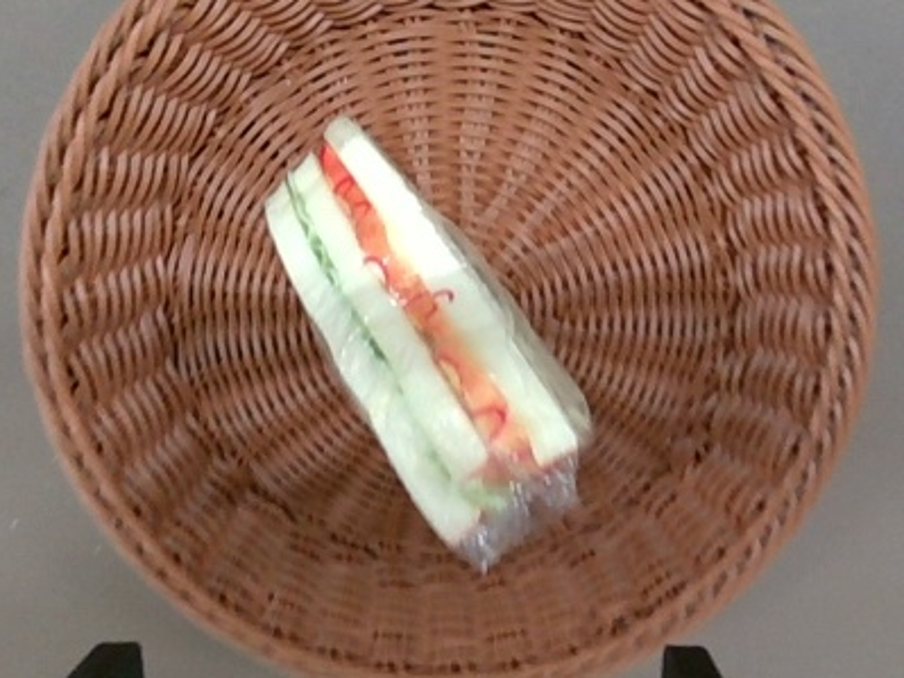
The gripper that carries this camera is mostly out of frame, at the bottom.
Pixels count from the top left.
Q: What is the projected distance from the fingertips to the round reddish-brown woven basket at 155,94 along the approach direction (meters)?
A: Still 0.153 m.
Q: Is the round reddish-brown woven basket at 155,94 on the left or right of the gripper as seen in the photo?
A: Hmm, left.
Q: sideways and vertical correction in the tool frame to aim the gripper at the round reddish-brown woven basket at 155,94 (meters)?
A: Go 0.094 m to the left and 0.124 m up.
